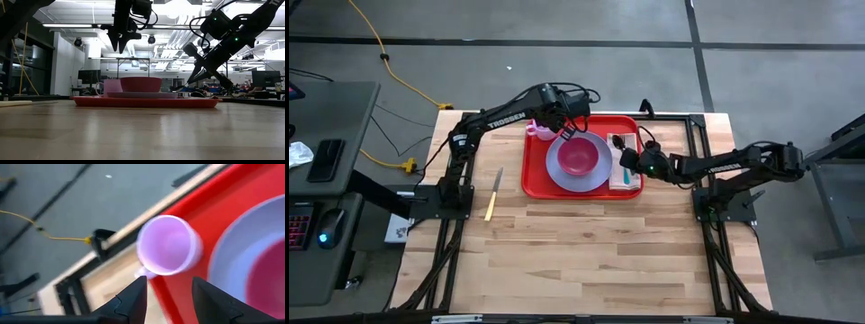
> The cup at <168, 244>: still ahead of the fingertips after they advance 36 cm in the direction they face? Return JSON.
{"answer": false}
